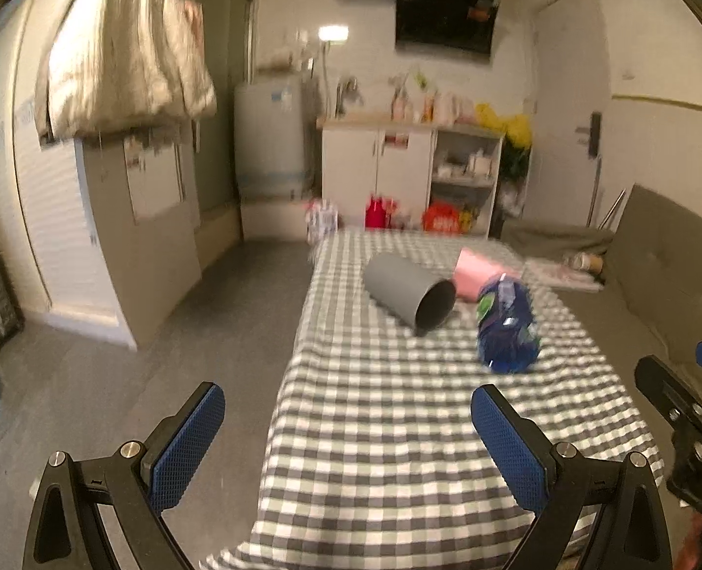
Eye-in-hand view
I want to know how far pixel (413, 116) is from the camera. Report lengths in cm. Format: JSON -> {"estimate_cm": 175.2}
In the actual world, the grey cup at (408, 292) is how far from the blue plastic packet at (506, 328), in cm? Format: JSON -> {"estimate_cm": 11.3}
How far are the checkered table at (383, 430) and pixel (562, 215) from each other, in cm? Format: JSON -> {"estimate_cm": 188.2}
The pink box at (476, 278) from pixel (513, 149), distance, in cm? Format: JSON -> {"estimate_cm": 197.9}
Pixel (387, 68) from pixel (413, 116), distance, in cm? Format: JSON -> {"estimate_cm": 52.0}
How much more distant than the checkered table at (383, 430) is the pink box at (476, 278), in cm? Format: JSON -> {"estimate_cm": 13.9}
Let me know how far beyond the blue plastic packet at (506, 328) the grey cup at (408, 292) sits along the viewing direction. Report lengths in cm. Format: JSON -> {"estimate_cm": 6.6}
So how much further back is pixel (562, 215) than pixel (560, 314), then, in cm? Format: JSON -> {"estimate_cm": 111.9}
